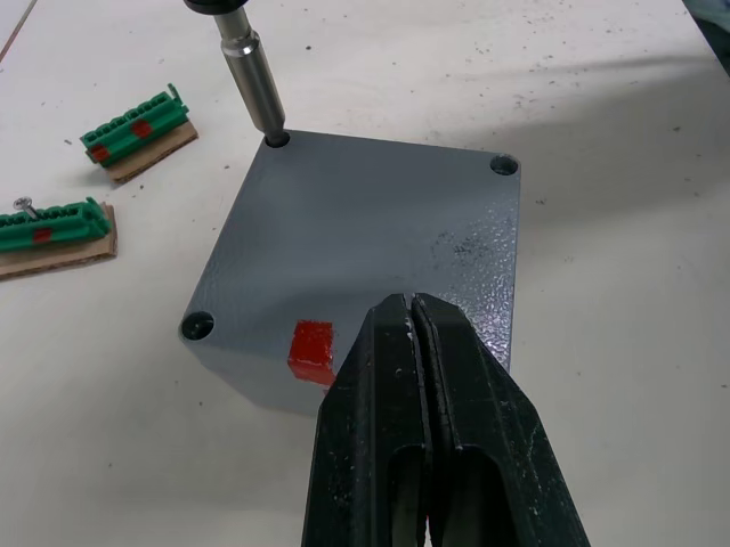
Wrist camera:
Roughly how long would you say the green screw holder at pixel 130,131 is? (in centimeters) Return JSON.
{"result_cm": 4.8}
Give me the depth of the small screw. (in centimeters) Return JSON.
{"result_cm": 17.2}
What's the range from the camera to the green screw holder at pixel 130,131? (in centimeters) Return JSON.
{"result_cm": 20.0}
Between the green screw holder at pixel 130,131 and the small screw at pixel 24,204, what's the distance? (in centimeters) Return JSON.
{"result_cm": 5.3}
